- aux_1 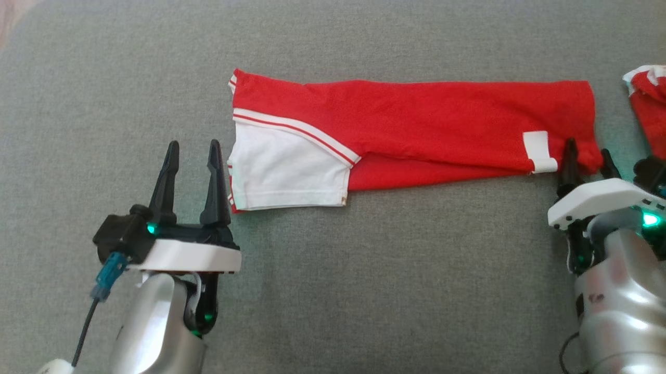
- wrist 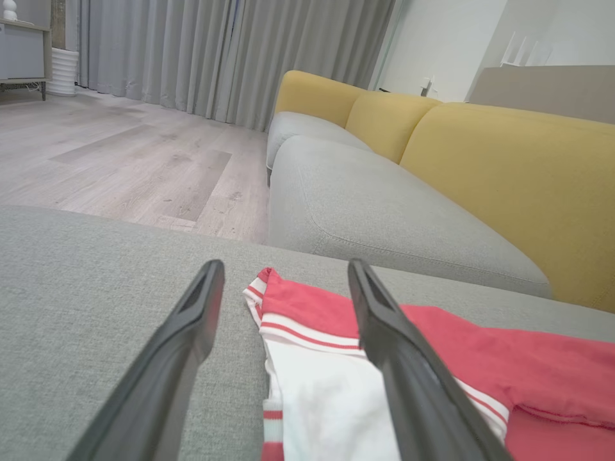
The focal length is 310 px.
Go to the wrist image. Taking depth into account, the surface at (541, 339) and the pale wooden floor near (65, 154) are 6 feet apart.
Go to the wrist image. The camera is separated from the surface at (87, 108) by 8 feet.
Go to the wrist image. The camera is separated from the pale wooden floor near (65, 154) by 5 feet.
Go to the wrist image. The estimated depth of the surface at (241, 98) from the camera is 11 feet.
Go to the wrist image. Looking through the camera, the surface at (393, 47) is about 10 feet away.
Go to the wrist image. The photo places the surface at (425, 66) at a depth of 7 feet.
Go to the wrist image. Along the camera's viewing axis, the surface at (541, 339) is 1 foot out.
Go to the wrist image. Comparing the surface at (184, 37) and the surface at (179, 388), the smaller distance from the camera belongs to the surface at (179, 388).
